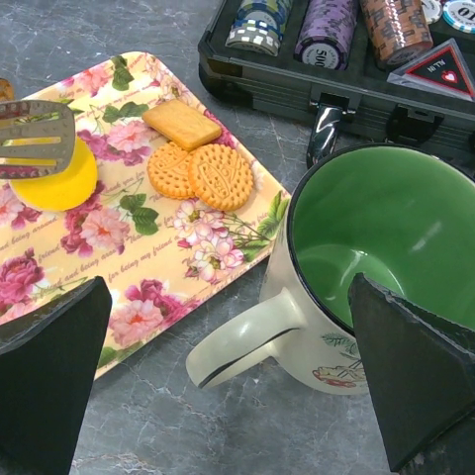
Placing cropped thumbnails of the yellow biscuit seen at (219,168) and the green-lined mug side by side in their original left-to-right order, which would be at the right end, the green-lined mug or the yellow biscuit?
the green-lined mug

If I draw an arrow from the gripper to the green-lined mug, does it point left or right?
right

